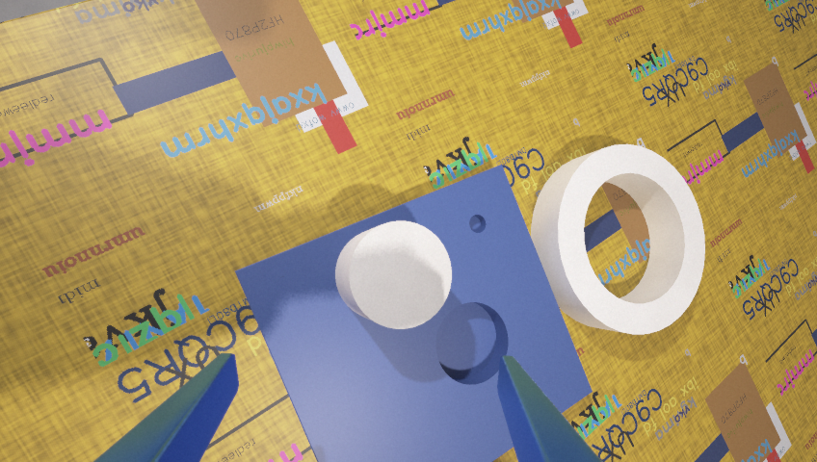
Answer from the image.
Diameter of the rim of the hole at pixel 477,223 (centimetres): 1
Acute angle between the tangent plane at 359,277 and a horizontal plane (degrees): 0
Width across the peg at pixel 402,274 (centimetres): 4
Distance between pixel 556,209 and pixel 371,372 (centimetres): 13
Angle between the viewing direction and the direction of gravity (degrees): 20
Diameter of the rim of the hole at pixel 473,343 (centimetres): 4
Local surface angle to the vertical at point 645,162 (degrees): 90
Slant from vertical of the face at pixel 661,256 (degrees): 0
